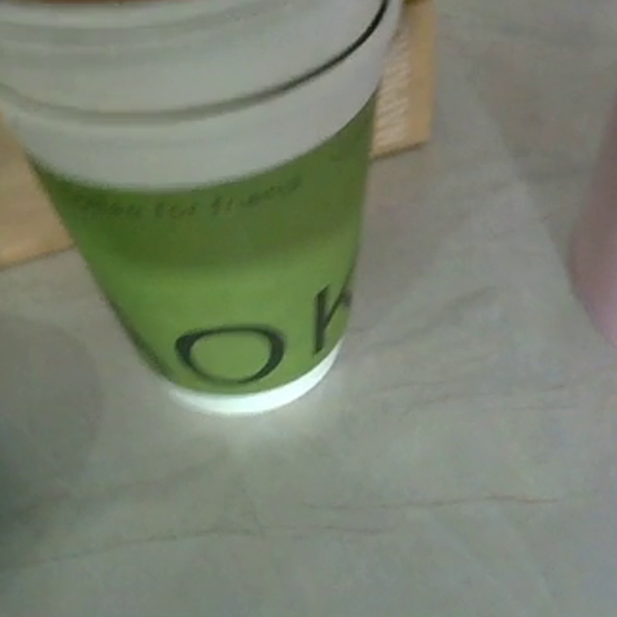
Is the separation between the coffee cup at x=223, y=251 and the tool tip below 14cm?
yes
